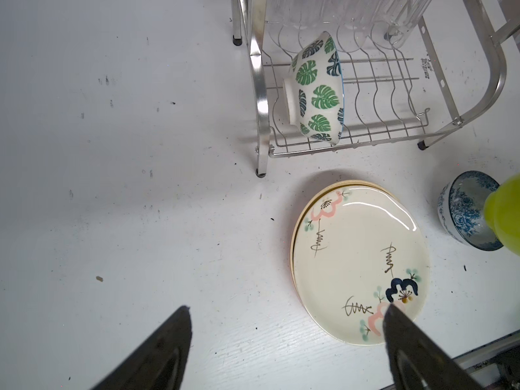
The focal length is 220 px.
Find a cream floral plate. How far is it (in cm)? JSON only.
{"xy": [359, 252], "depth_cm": 32.2}
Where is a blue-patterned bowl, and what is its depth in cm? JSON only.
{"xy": [463, 195], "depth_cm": 39.0}
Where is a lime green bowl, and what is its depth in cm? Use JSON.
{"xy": [518, 222], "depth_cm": 24.5}
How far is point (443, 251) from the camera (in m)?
0.378
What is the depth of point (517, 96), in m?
0.495
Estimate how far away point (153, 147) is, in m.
0.324
